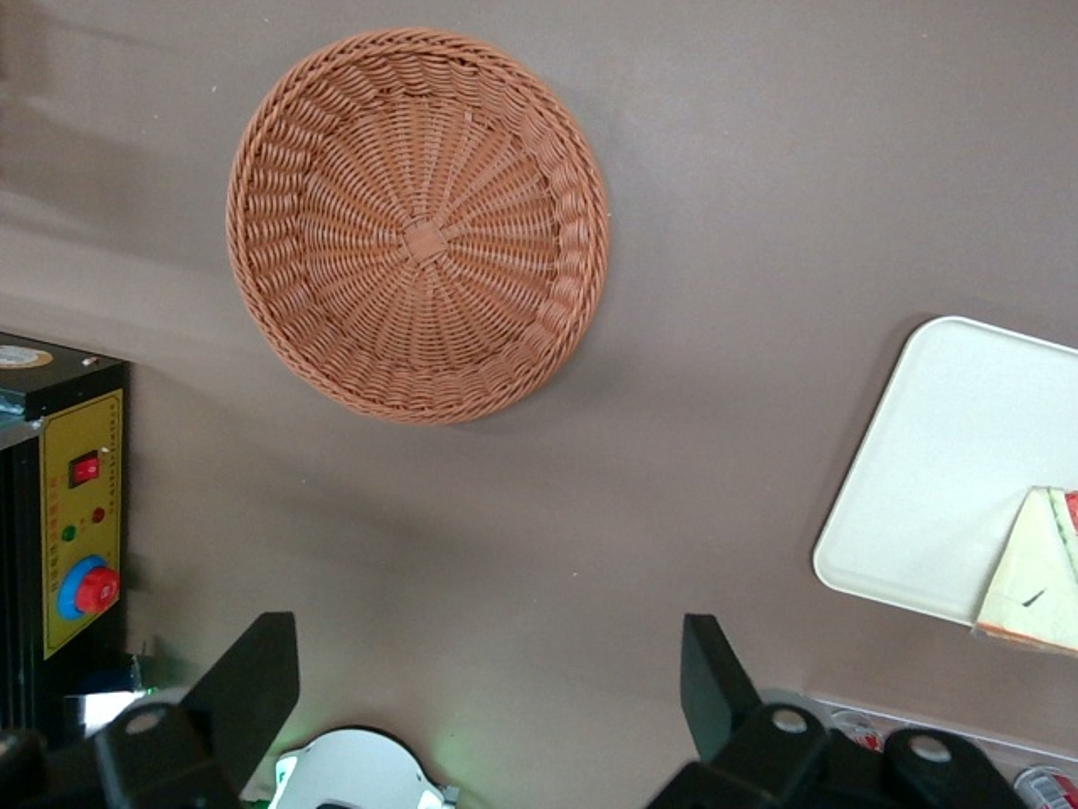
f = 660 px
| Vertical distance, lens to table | 56cm |
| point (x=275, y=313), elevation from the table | 4cm |
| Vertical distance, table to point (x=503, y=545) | 0cm |
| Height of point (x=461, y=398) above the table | 4cm |
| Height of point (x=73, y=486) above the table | 8cm |
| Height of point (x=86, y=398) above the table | 6cm |
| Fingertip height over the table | 42cm |
